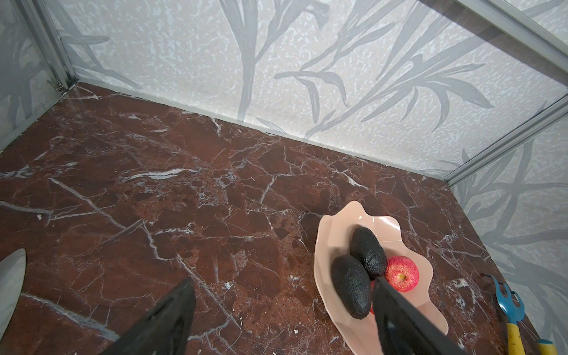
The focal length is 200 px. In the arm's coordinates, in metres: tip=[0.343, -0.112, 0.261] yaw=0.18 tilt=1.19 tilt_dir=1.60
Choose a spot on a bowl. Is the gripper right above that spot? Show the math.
Bowl: pixel (358, 330)
Where the gripper would land: (218, 335)
Error right in the image ≈ 0.210 m
Error up in the image ≈ 0.005 m
Image right, in the arm's axes = (cos(yaw), sin(yaw)) = (cos(0.18), sin(0.18)) = (0.984, 0.179)
Image up, in the arm's axes = (-sin(yaw), cos(yaw)) = (-0.179, 0.984)
Move = error right × image right + error up × image up = 0.210 × (0.984, 0.179) + 0.005 × (-0.179, 0.984) = (0.206, 0.043) m
New position = tip + move = (0.343, -0.112) + (0.206, 0.043) = (0.549, -0.069) m
Length of the move = √(0.206² + 0.043²) = 0.210 m
Lined up (within 0.02 m)? 0.210 ≥ 0.02, so no
